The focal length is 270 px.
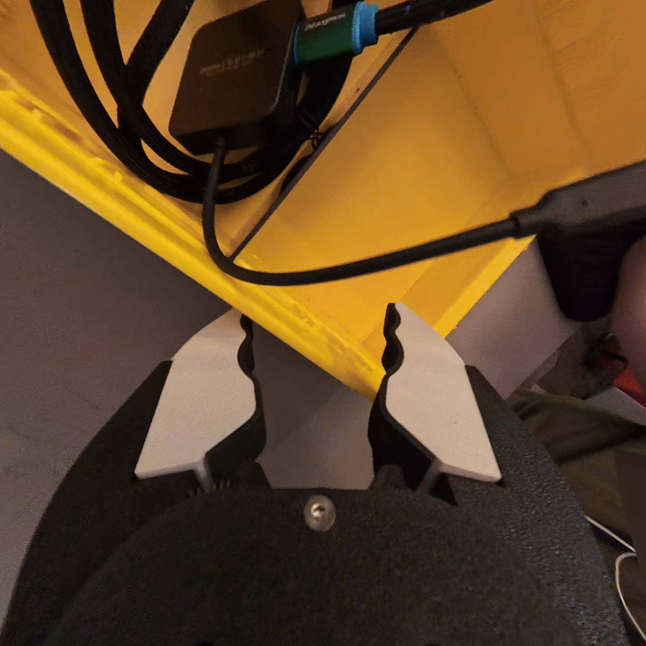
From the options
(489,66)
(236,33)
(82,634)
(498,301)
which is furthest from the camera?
(498,301)

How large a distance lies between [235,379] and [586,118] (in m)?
0.246

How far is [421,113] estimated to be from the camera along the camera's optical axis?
0.187 meters

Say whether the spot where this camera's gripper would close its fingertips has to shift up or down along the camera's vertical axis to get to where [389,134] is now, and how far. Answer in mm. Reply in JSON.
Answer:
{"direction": "up", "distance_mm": 121}

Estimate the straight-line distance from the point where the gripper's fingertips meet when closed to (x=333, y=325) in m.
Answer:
0.046

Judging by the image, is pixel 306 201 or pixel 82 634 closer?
pixel 82 634

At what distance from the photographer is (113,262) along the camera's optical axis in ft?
0.535

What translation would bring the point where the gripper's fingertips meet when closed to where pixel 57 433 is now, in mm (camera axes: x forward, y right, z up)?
(41, -181, -84)

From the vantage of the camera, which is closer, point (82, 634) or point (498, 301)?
point (82, 634)

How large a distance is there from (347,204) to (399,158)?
0.050 m

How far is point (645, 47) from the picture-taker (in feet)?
0.417

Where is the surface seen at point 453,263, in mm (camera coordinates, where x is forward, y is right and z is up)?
(213, 103, 47)

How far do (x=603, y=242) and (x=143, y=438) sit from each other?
0.378m

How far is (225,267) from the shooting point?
9.0cm

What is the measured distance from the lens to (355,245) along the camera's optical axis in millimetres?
205

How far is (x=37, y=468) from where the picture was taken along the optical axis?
0.189 m

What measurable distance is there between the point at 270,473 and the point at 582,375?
2.042 meters

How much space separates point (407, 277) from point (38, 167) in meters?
0.215

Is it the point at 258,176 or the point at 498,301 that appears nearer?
the point at 258,176

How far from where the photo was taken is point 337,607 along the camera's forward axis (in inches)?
1.55

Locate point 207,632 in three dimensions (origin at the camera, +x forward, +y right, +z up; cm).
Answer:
(3.7, -1.6, -4.2)

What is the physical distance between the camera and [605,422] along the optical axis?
1.069 feet

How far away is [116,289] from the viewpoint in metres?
0.168

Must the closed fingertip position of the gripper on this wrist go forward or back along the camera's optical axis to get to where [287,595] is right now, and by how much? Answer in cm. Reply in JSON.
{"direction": "back", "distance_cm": 10.4}

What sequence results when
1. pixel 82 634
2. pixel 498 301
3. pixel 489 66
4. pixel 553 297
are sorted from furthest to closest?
pixel 553 297 > pixel 498 301 > pixel 489 66 > pixel 82 634

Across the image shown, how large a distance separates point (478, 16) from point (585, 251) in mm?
216

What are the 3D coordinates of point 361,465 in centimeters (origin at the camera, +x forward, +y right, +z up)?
(29.1, 4.1, -15.3)
